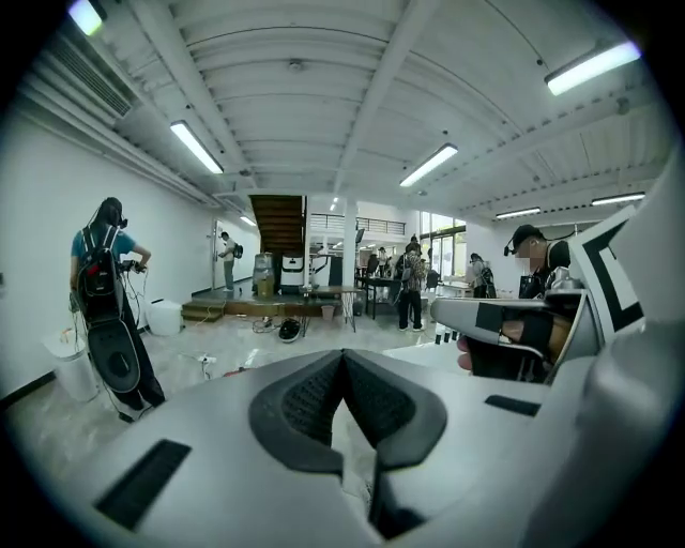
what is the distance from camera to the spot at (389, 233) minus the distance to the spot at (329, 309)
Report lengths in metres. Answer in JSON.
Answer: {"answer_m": 1.33}
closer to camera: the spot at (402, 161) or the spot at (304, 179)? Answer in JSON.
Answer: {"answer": "spot at (402, 161)"}
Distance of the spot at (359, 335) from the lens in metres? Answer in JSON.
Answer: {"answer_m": 2.62}
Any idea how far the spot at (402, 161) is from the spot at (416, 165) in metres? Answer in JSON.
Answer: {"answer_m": 0.27}
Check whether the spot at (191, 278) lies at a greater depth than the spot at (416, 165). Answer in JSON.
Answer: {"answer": true}
